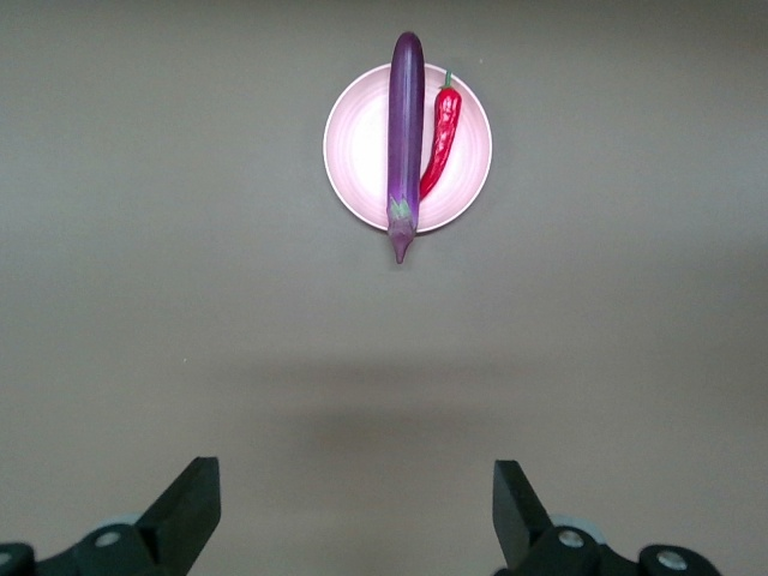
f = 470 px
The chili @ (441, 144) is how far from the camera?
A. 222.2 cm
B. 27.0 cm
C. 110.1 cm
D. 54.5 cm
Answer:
D
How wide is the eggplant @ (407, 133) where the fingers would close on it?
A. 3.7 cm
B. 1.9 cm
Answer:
A
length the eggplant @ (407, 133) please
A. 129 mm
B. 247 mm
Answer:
B
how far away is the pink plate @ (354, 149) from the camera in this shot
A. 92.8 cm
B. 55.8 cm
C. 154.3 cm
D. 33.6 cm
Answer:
B
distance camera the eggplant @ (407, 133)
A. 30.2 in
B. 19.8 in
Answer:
B
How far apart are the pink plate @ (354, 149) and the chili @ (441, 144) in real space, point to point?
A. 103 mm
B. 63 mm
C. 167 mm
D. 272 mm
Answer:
A
